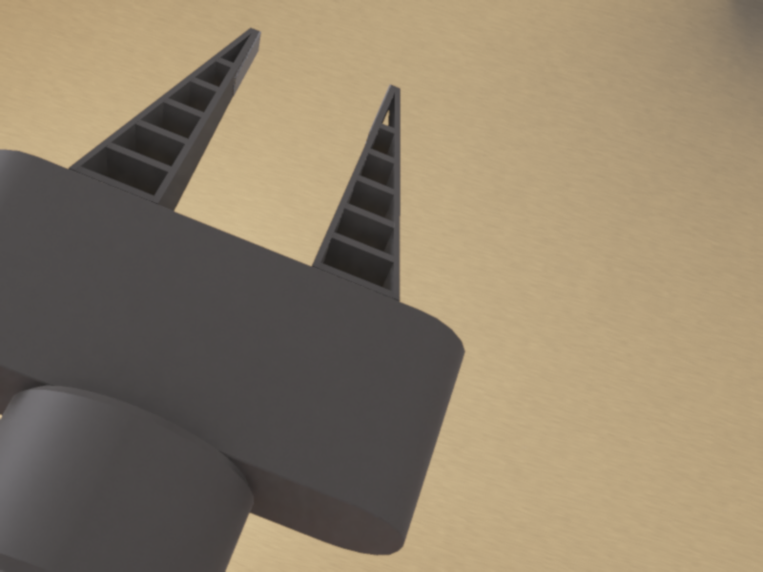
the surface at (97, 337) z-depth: 0.3m
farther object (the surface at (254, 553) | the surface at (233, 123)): The surface at (233, 123)
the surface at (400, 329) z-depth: 0.3m
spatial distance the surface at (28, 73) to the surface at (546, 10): 0.9m
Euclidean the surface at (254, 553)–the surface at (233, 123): 0.7m
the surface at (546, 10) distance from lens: 1.7m
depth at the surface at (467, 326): 1.5m
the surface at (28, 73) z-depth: 1.6m
